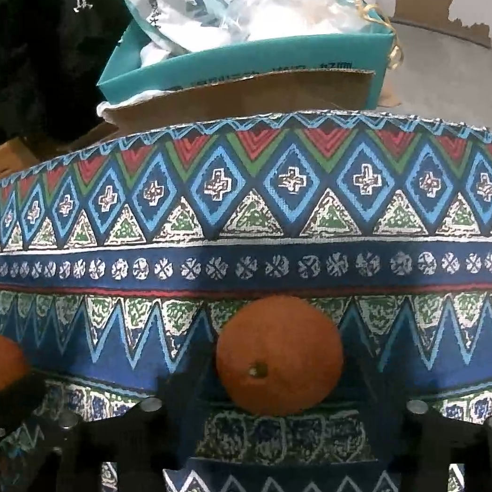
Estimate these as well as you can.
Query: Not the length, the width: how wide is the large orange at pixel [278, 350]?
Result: About 1.8 in.
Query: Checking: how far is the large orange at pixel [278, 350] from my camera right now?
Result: About 3.5 in.
